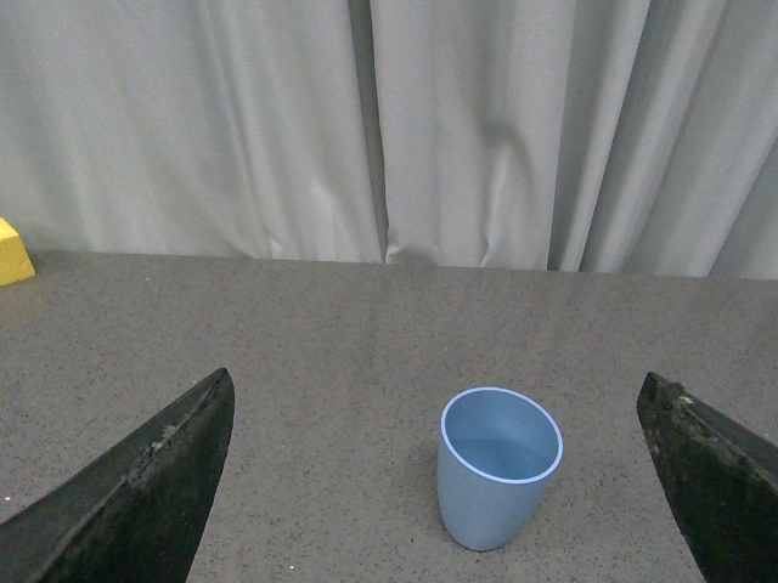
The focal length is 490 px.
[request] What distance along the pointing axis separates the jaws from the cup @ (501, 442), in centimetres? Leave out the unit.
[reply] 18.2
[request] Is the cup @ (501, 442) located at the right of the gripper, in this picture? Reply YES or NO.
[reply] YES
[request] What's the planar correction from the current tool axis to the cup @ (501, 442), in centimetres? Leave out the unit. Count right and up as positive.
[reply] (7.5, -20.9)
